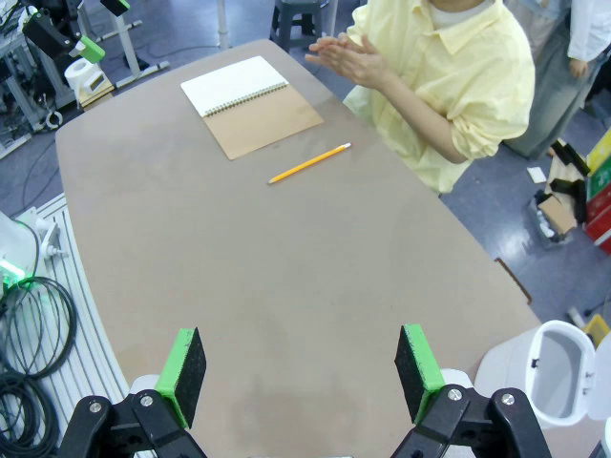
Q1. How much is the distance from the yellow pencil @ x=309, y=163 to the small white bin @ x=558, y=366? I need it in centimeters. A rough figure will do.
A1. 54 cm

Q2. What is the distance between the camera and the surface at x=551, y=193? I need it in centimeters. A rough figure will do.
A2. 167 cm

Q3. farther from camera: the small white bin @ x=558, y=366 or the surface at x=90, y=260?
A3. the surface at x=90, y=260

Q4. Distance of the yellow pencil @ x=309, y=163 from the lens? I need it in centimeters. A rough figure will do.
A4. 61 cm

Q5. i need the depth for the surface at x=53, y=157
I need it in centimeters. A rough figure will do.
A5. 180 cm

